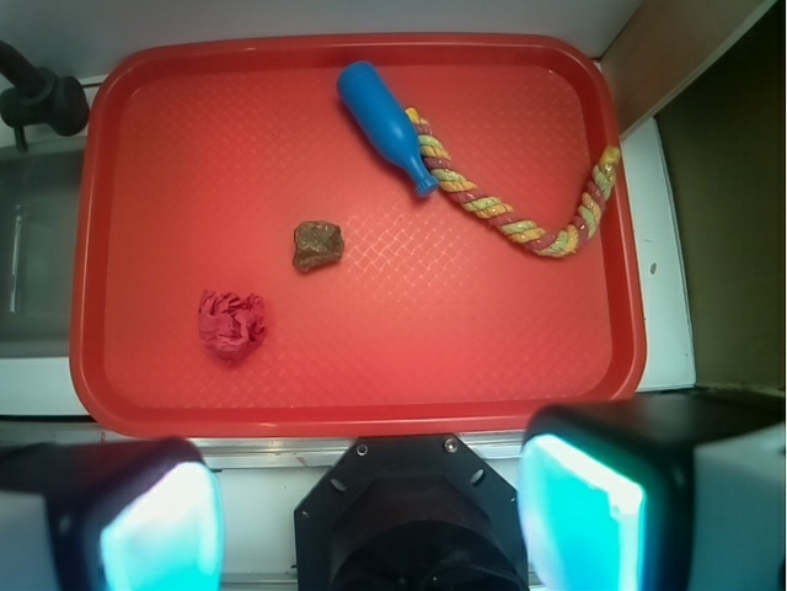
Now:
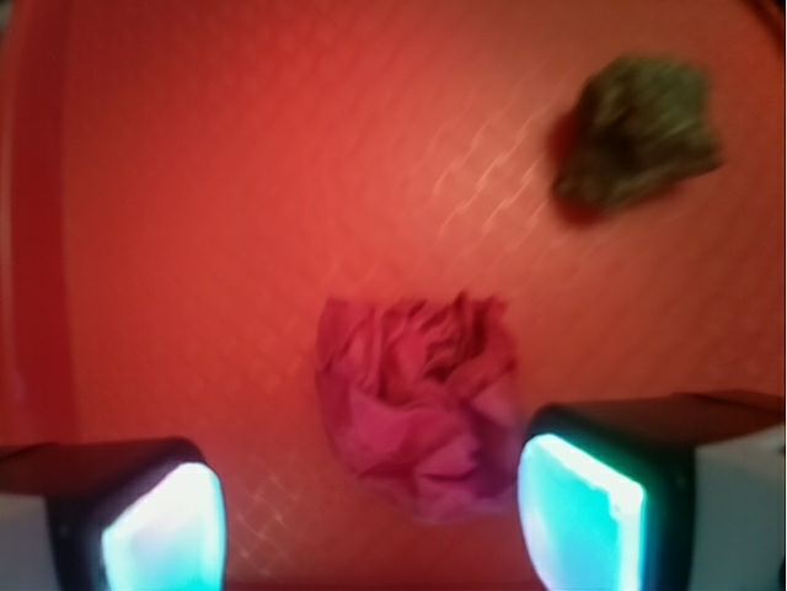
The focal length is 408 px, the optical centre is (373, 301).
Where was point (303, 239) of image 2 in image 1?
[199, 264]
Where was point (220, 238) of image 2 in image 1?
[167, 260]
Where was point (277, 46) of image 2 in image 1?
[197, 190]
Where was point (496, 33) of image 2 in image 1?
[278, 195]
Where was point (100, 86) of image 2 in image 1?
[123, 194]
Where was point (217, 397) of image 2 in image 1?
[157, 322]
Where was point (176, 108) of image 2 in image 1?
[155, 209]
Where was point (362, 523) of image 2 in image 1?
[209, 377]
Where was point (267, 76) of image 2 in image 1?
[192, 201]
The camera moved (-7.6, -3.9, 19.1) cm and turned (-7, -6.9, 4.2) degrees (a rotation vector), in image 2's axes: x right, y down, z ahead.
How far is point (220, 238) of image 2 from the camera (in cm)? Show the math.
Same point in image 1: (167, 260)
Lens distortion: small
Without the rotation = (167, 260) rotated by (7, 6.9, -4.2) degrees = (218, 225)
Shift in y = 225 - 238 = -13 px
Pixels from centre = 225 - 301 = -76 px
Depth = (focal length * move down - pixels from centre * move ahead) / shift = (408 * (-3.9) - (-76) * 19.1) / (-13) = (-1591.2 - (-1451.6)) / (-13) = -139.6 / (-13) = 10.7 cm
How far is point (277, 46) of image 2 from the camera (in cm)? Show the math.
Same point in image 1: (197, 190)
Lens distortion: too large to triangulate
Depth by eye: about 11.3 cm
